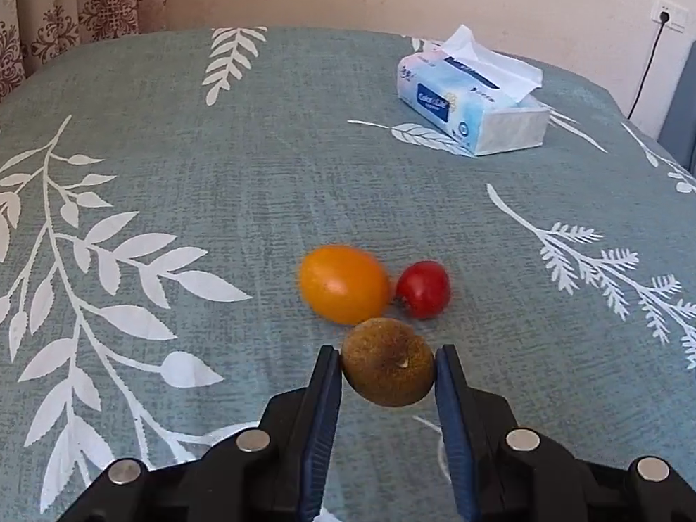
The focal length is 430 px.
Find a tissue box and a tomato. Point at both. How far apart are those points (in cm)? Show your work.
Tissue box: at (436, 86), depth ≈ 36.3 cm
Tomato: at (343, 283), depth ≈ 19.7 cm
Gap in the image plane ≈ 17.1 cm
Depth gap = 36.3 − 19.7 = 16.6 cm
Straight-line distance = √(gap in the image plane² + depth gap²) = √(17.1² + 16.6²) = 23.8 cm
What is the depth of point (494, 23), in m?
1.091
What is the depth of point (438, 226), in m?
0.279
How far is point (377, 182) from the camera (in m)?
0.300
